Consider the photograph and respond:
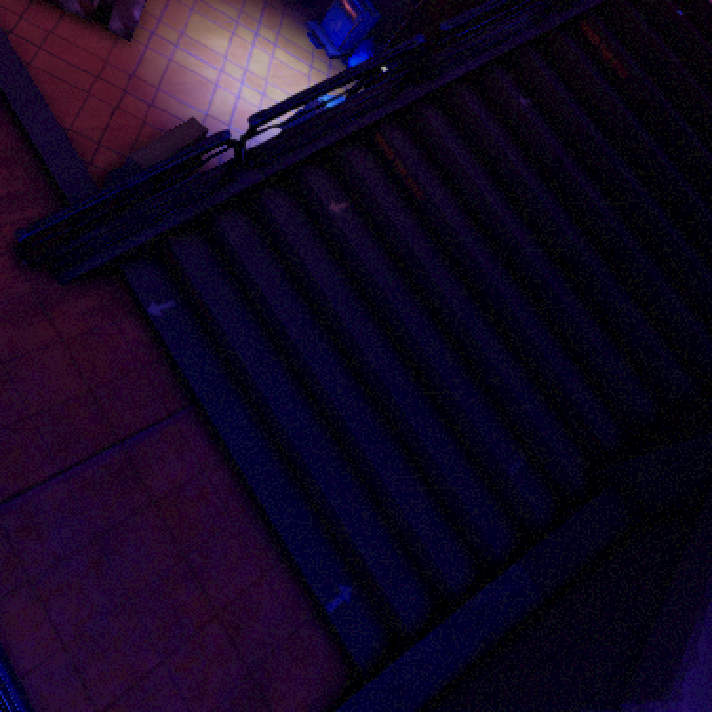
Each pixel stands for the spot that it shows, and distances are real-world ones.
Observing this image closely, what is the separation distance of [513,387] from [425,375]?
119cm

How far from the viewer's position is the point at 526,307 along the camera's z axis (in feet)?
28.8

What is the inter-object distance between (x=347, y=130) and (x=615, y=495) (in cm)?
608

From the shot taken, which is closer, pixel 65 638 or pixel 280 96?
pixel 65 638

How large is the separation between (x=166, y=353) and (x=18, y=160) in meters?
3.29

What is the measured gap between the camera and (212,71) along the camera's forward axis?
10.6 m

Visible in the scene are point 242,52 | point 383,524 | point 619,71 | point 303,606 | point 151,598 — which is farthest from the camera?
point 242,52

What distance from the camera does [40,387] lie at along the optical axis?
6.85 m

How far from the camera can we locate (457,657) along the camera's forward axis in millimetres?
7528

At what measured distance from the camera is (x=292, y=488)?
8.00m

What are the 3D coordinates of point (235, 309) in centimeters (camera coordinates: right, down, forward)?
(-165, -67, 817)

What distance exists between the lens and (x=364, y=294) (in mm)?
8577

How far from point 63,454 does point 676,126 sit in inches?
393

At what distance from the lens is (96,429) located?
7.03m

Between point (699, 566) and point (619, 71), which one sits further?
point (619, 71)

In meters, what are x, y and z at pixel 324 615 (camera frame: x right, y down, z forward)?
(-0.39, 3.04, 7.66)

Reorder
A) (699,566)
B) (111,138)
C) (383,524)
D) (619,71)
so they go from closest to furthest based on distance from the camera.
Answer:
(699,566), (383,524), (111,138), (619,71)

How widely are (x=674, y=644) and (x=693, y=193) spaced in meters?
6.99

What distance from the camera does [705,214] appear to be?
9.29m

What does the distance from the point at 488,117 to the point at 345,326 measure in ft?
13.4

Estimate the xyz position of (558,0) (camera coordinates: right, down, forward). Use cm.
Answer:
(314, -553, 898)

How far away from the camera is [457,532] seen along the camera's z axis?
829cm

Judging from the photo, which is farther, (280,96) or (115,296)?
(280,96)
